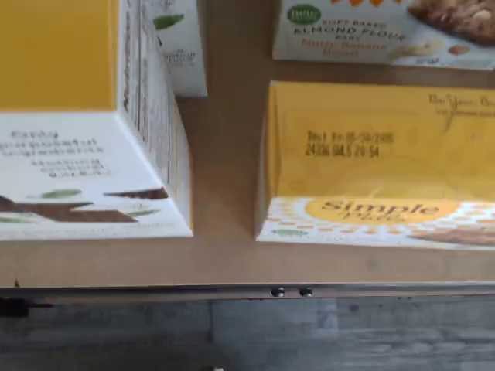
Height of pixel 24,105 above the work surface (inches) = 8
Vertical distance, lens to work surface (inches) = 12
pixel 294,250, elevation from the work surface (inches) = 0
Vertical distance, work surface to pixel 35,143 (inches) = 7
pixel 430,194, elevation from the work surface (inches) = 5
